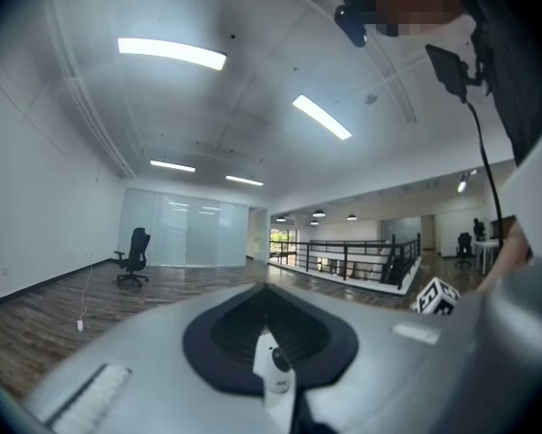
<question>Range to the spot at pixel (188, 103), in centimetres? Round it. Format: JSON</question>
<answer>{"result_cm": 210}</answer>
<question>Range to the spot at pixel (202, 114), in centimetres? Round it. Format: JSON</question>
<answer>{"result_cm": 246}</answer>
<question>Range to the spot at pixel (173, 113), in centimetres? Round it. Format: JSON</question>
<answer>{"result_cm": 228}</answer>
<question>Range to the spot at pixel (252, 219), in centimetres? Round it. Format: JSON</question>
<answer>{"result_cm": 581}</answer>
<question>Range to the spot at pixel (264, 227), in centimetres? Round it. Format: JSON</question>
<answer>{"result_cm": 554}</answer>
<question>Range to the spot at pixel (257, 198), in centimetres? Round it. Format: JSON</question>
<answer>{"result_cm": 544}</answer>
